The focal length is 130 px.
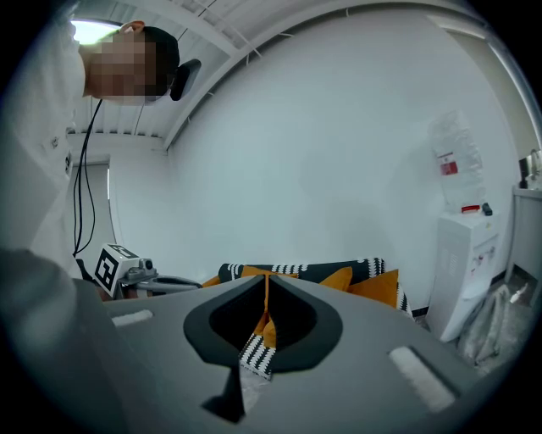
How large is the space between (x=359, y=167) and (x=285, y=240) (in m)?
0.72

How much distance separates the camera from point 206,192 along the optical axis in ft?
4.65

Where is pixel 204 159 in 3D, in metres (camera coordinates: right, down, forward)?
(-0.781, -0.658, 1.363)

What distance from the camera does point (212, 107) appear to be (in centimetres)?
120.8

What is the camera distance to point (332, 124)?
66.9 centimetres

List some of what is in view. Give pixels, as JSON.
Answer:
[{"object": "water dispenser", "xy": [463, 254]}]

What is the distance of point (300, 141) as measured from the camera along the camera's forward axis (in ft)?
2.63

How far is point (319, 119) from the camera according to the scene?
0.70 metres

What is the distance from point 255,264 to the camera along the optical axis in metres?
1.19

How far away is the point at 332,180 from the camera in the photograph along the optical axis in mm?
743

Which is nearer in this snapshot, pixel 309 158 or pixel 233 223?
pixel 309 158

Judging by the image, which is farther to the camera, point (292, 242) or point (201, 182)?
point (201, 182)

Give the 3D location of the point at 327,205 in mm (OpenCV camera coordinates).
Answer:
(376, -59, 785)

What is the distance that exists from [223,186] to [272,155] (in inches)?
23.85

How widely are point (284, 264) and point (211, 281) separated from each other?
94.5 centimetres

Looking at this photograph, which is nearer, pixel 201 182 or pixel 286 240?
pixel 286 240

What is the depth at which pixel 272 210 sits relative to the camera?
1.01m

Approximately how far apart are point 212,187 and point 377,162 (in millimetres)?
1487
